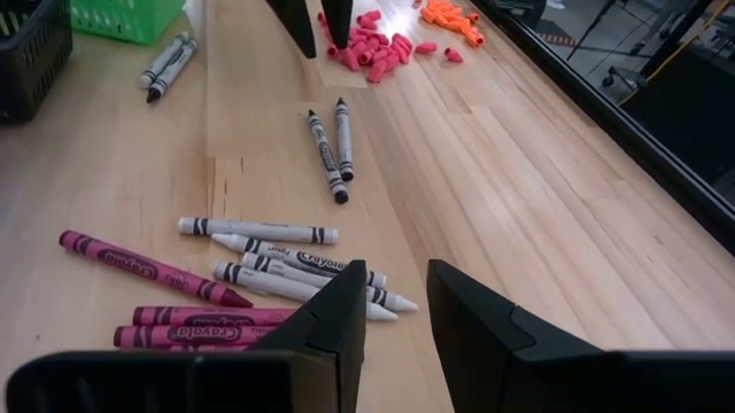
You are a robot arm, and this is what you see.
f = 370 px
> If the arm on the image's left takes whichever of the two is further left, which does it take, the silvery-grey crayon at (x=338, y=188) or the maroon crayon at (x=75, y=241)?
the maroon crayon
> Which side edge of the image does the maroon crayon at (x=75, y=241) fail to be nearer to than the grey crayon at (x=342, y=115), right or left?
right
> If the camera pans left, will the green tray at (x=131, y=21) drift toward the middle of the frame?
yes
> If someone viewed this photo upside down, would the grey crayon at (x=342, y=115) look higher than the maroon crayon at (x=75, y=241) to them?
no
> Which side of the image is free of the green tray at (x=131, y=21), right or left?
right
